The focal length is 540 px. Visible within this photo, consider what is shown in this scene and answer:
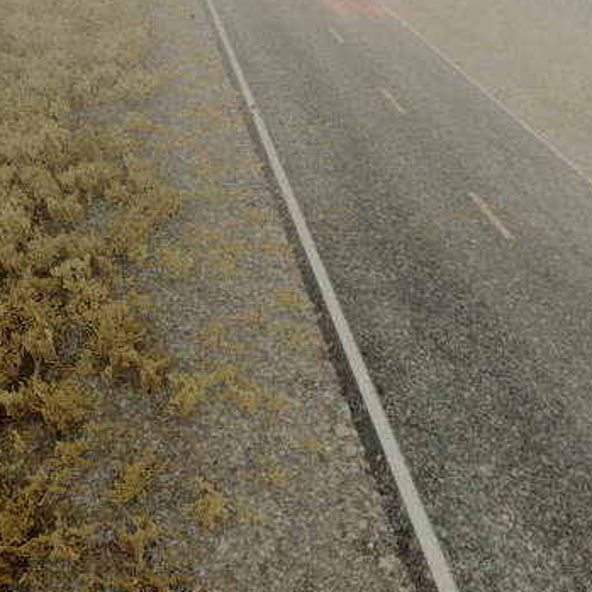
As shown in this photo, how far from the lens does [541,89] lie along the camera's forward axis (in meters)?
18.5

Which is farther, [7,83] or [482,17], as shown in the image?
[482,17]

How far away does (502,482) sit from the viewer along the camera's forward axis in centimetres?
573

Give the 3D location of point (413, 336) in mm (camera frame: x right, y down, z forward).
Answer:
(1484, 564, 7250)

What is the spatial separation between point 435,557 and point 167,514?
2.48 metres

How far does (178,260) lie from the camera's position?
758 cm

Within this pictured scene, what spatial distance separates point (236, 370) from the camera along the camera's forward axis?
6144 millimetres

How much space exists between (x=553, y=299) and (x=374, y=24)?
1450 centimetres

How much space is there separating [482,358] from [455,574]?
9.88 ft

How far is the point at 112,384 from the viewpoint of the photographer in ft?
18.8

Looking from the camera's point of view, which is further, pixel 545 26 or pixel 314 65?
pixel 545 26

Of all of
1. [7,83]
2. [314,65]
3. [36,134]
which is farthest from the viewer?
[314,65]

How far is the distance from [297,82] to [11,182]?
768 centimetres

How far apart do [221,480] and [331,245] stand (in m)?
4.46

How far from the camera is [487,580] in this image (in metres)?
4.86

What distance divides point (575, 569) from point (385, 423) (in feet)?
7.06

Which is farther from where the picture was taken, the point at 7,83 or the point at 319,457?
the point at 7,83

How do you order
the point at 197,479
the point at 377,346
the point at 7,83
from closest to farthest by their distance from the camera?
the point at 197,479 → the point at 377,346 → the point at 7,83

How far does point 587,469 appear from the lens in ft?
20.0

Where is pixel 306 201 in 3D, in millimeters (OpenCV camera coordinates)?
(124, -1569, 9488)

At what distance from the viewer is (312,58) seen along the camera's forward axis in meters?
15.4

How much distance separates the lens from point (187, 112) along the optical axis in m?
11.4

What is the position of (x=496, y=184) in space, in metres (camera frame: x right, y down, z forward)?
(3.86, -2.13, 11.45)
